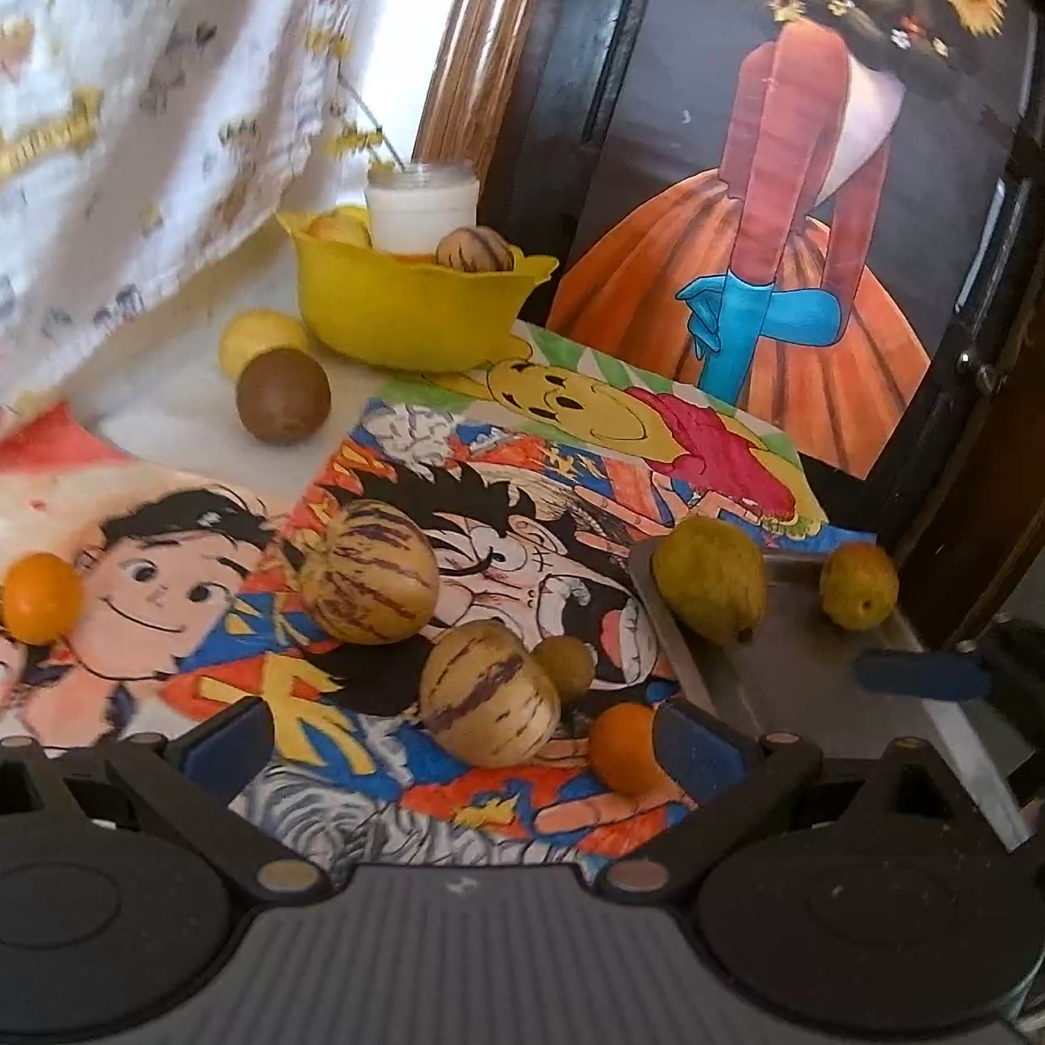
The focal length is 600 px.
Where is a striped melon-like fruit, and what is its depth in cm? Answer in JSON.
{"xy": [489, 694], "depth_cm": 17.6}
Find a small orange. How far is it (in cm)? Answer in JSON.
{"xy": [41, 597], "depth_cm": 17.4}
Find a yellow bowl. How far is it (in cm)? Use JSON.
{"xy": [411, 301], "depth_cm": 36.8}
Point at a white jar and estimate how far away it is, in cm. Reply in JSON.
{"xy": [420, 205], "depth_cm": 35.5}
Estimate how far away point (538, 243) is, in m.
0.717
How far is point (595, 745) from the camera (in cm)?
20.1
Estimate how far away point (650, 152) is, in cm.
61.2
